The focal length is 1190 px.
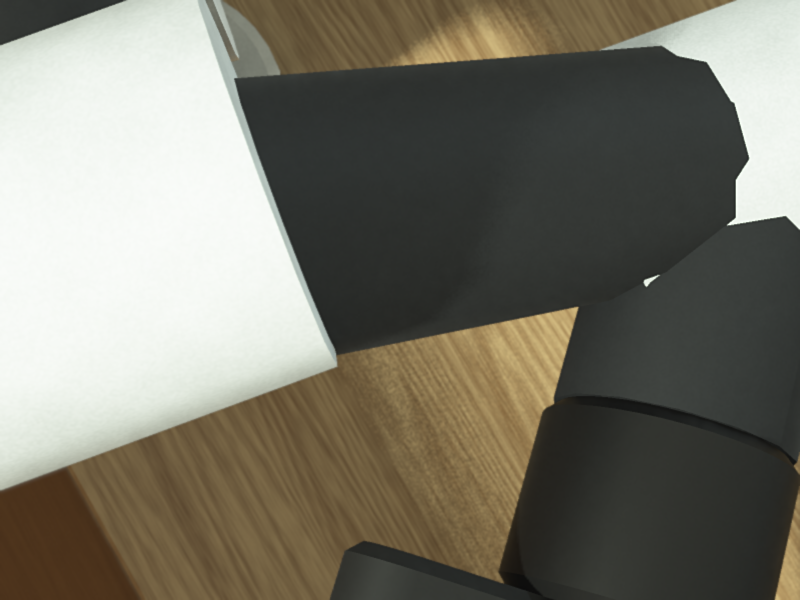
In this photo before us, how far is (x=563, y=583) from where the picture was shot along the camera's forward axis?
238 millimetres

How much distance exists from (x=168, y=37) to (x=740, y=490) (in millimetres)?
142

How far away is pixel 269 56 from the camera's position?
0.419 m

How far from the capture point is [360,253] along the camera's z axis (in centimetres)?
20.9

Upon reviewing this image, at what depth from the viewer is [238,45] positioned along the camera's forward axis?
1.368ft

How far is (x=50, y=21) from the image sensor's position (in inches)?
8.45

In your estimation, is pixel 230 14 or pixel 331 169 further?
pixel 230 14

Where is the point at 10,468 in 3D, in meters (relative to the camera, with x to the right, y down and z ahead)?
(-0.064, 0.028, 0.197)

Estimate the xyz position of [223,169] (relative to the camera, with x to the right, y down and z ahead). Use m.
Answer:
(-0.026, -0.019, 0.176)

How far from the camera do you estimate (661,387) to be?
0.805 ft

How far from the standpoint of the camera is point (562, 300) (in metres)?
0.247

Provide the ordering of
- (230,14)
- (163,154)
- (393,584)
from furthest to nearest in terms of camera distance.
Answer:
(230,14) > (393,584) > (163,154)

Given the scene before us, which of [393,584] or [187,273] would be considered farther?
[393,584]

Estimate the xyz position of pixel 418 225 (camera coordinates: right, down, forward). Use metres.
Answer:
(0.003, -0.013, 0.213)

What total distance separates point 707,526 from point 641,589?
18mm

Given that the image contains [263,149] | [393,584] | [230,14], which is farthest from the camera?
[230,14]

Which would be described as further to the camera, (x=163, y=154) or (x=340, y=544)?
(x=340, y=544)

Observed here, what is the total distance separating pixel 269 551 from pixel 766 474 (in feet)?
0.776

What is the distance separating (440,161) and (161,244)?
0.199 feet

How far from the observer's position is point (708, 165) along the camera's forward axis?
0.245 metres

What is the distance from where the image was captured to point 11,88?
0.599 feet

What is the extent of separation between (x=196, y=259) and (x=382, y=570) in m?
0.087

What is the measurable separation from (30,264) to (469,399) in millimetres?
281
